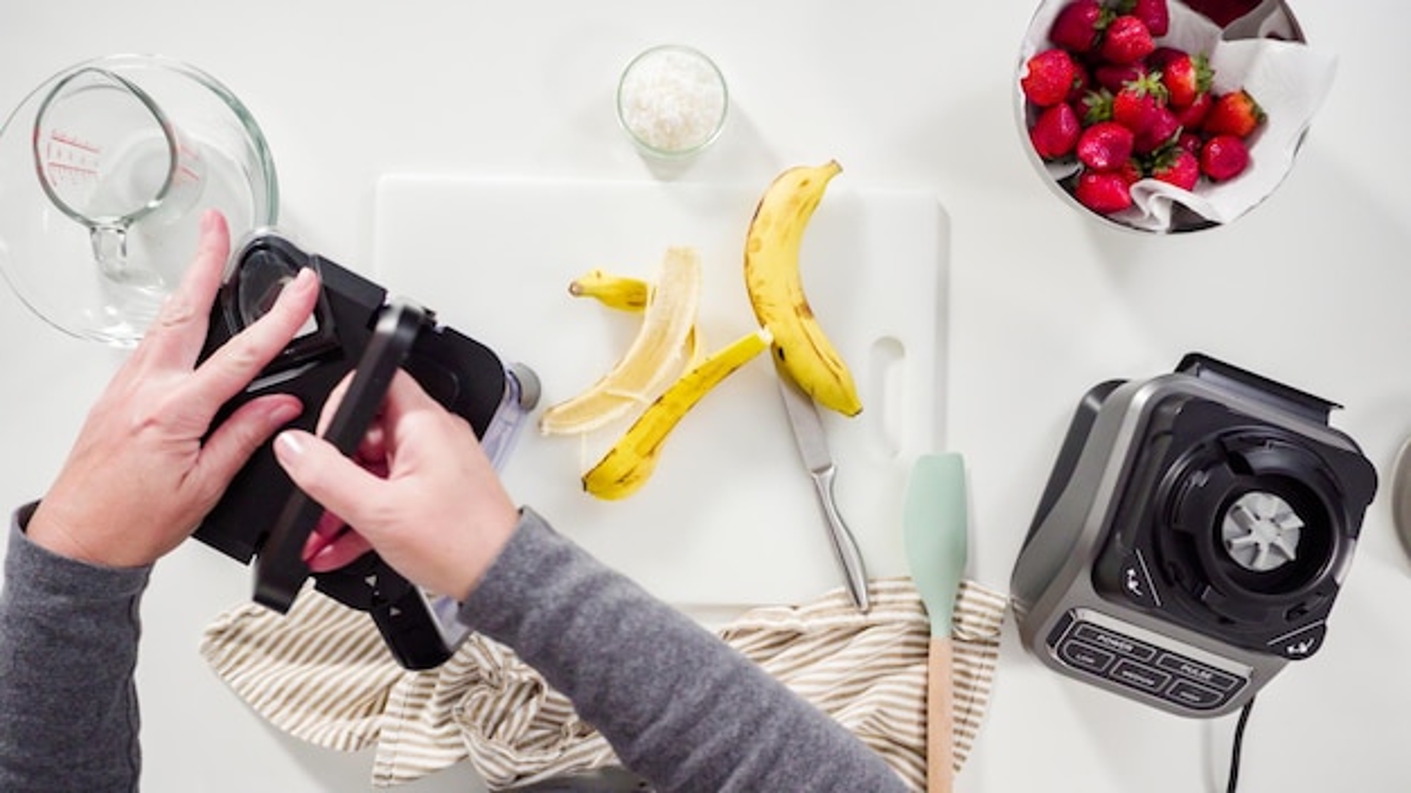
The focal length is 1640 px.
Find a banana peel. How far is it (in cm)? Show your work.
Position in the image: (666, 420)
Edges: (591, 494), (758, 330)
Apparent span = √((758 - 591)² + (494 - 330)²) = 234 px
Physical span ≈ 15.7 cm
Depth = focal length × physical span / apparent span = 1640 × 15.7 / 234 = 110.0 cm
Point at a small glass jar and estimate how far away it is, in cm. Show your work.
Position in the image: (672, 100)
Edges: (634, 59), (711, 143)
Apparent span = √((711 - 634)² + (143 - 59)²) = 114 px
Physical span ≈ 7.7 cm
Depth = focal length × physical span / apparent span = 1640 × 7.7 / 114 = 110.8 cm
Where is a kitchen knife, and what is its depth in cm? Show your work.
Position in the image: (823, 485)
Edges: (787, 375), (866, 609)
Apparent span = √((866 - 787)² + (609 - 375)²) = 247 px
Physical span ≈ 17.0 cm
Depth = focal length × physical span / apparent span = 1640 × 17.0 / 247 = 112.9 cm
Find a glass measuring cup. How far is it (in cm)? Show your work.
Position in the image: (113, 163)
Edges: (75, 73), (158, 282)
Apparent span = √((158 - 75)² + (282 - 73)²) = 225 px
Physical span ≈ 15.0 cm
Depth = focal length × physical span / apparent span = 1640 × 15.0 / 225 = 109.3 cm
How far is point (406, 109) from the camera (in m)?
1.143
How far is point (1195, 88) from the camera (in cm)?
108.2
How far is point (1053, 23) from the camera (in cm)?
107.8
